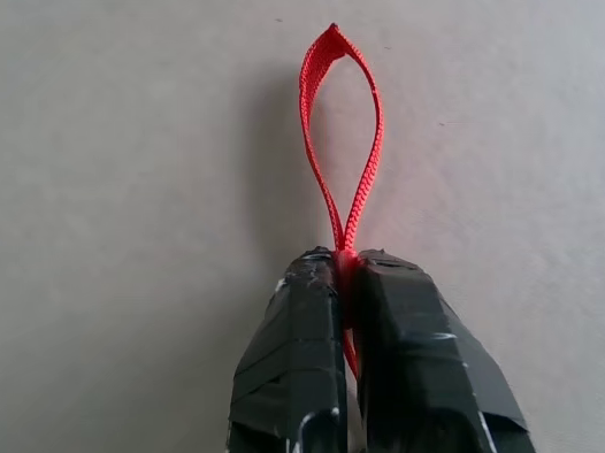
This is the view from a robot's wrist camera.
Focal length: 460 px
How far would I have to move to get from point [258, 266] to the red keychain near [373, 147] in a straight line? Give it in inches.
Somewhere around 1.6 in.
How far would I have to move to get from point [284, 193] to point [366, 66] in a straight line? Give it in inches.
Somewhere around 1.6 in.
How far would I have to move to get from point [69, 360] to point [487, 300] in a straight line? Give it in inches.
Somewhere around 3.8 in.
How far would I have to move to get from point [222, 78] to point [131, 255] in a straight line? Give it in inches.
Somewhere around 2.1 in.
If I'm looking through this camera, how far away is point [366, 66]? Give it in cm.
Estimated at 11.7 cm.
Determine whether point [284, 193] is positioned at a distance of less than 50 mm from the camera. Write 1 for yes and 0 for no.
0
